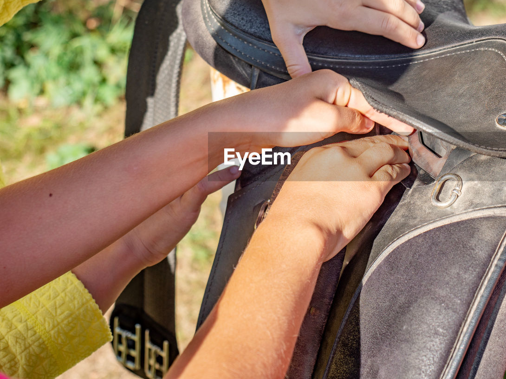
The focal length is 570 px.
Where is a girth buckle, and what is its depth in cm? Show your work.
Position in the image: (124, 346)
Edge pixels: (116, 317), (133, 369)
Apparent size = sqrt((133 - 116)^2 + (369 - 317)^2) = 55 px
Real size: about 4.8 cm
Depth = focal length * real size / apparent size = 570 * 4.8 / 55 = 49.7 cm
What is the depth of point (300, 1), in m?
0.36
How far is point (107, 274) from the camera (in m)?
0.39
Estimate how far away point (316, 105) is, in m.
0.33
